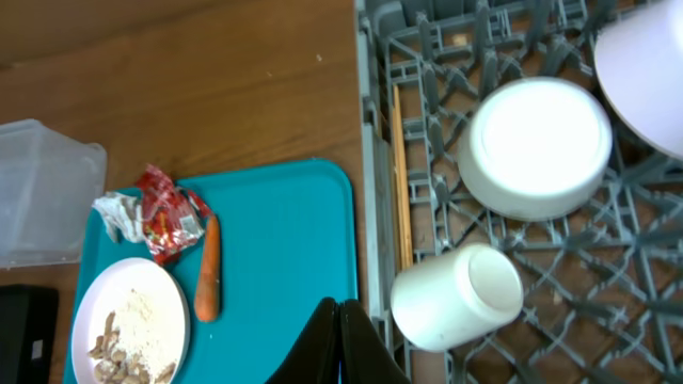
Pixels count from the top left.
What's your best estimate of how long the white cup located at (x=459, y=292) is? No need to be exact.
About 99 mm.
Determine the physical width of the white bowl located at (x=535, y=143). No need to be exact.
Close to 103 mm.
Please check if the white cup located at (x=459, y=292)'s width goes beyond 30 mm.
yes
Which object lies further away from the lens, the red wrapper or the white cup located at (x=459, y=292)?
I'd go with the red wrapper.
